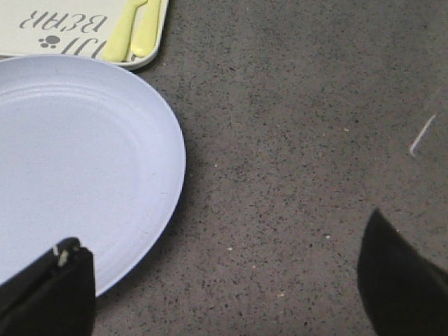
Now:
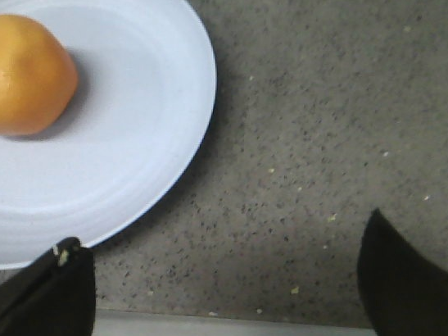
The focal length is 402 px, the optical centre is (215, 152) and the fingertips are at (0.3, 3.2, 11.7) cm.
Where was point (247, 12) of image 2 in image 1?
[215, 109]
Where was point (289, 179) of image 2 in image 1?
[245, 258]
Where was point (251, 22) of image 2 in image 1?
[218, 117]
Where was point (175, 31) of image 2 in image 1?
[152, 122]
